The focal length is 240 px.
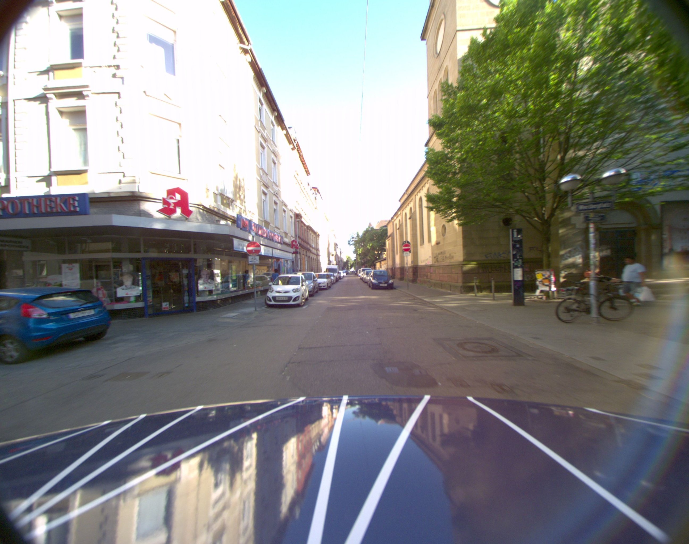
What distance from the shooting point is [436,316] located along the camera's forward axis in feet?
25.6

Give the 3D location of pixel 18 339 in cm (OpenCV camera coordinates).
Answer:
(-632, 124, 467)

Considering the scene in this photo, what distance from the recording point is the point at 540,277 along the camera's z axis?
10144mm

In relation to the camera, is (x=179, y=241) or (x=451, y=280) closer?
(x=179, y=241)

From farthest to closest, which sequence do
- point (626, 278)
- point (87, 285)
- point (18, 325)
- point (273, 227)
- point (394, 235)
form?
point (394, 235)
point (273, 227)
point (87, 285)
point (626, 278)
point (18, 325)

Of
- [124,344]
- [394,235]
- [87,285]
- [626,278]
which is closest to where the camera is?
[124,344]

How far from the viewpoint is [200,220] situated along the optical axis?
9.70 meters

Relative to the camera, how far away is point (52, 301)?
5251 mm

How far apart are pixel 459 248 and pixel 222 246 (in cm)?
1220

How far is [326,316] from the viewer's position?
902 centimetres

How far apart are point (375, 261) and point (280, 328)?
59213 mm

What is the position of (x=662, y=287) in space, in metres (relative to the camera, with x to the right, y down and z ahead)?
(12.40, 0.51, 9.48)

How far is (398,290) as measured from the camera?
16796 millimetres

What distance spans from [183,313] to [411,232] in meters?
19.7

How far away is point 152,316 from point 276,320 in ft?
16.9

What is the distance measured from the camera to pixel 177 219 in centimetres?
897

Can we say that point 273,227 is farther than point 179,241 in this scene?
Yes

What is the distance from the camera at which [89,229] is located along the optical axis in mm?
6678

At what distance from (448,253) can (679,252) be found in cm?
1029

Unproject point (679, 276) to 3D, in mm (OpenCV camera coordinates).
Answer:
(15914, 72, 11561)

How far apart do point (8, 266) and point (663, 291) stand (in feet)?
78.4

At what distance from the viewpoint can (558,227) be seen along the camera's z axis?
11867mm

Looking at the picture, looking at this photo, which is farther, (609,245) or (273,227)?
(273,227)
